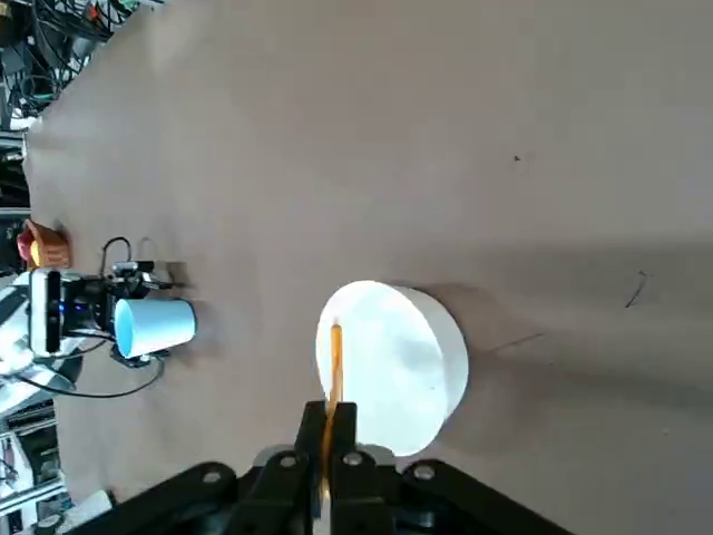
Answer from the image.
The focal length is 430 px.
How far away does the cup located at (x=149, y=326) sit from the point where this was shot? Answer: 533 mm
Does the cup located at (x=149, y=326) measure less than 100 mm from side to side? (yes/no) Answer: Yes
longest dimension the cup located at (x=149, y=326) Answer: 101 mm
